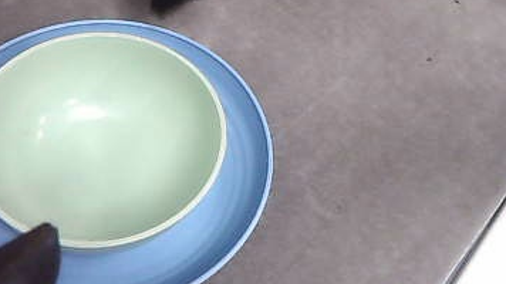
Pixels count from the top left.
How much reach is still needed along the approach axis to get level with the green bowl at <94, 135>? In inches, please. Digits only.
9
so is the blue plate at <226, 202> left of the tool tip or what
Yes
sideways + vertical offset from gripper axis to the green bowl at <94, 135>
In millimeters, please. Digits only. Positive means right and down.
-119, 87
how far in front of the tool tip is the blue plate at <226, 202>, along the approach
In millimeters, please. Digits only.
199
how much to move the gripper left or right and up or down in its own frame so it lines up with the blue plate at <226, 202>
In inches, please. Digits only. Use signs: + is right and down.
-2, 4
